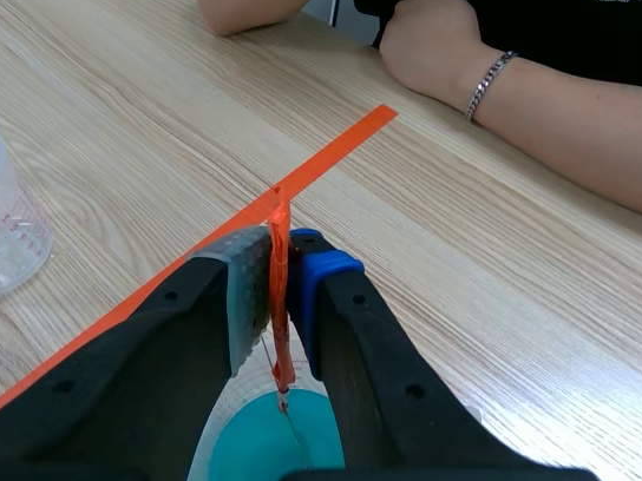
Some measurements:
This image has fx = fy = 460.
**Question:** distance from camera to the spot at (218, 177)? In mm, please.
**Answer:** 376

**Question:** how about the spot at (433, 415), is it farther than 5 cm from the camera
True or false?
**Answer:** true

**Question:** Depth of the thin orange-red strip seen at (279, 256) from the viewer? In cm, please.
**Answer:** 11.8

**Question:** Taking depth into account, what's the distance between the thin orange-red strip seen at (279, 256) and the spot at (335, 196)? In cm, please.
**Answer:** 24.9

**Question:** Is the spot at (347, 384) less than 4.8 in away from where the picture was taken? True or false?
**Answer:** true

